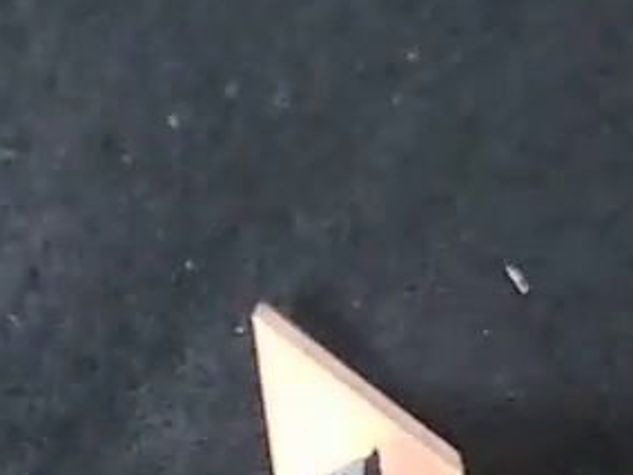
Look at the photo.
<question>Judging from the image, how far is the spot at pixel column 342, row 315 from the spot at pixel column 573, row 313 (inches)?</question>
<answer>1.2 inches</answer>
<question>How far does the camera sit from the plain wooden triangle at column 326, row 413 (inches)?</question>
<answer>5.0 inches</answer>
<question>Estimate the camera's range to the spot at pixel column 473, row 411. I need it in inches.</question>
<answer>5.3 inches</answer>
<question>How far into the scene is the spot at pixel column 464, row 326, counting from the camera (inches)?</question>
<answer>5.3 inches</answer>
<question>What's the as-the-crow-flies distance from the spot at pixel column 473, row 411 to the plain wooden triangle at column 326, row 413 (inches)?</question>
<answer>0.8 inches</answer>
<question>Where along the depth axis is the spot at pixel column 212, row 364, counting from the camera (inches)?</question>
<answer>5.3 inches</answer>
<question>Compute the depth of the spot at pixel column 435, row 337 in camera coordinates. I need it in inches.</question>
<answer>5.3 inches</answer>
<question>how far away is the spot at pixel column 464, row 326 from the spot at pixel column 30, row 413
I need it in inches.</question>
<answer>2.3 inches</answer>
